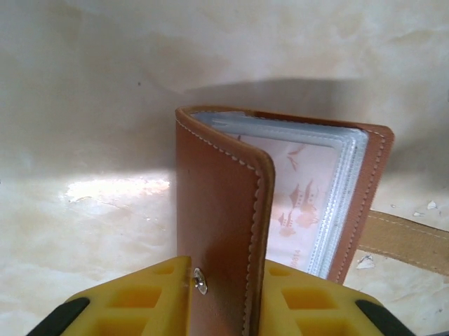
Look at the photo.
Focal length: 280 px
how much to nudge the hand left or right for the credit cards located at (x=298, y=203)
The arm's lateral step to align the jaws with the credit cards located at (x=298, y=203) is 3.5 cm right.

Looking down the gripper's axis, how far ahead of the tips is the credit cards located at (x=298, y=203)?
Depth-wise, along the approach, the credit cards located at (x=298, y=203) lies in front of the fingers by 3.9 cm.

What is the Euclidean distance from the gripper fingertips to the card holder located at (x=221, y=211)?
From the end effector fingertips to the card holder located at (x=221, y=211) it is 2.8 cm.

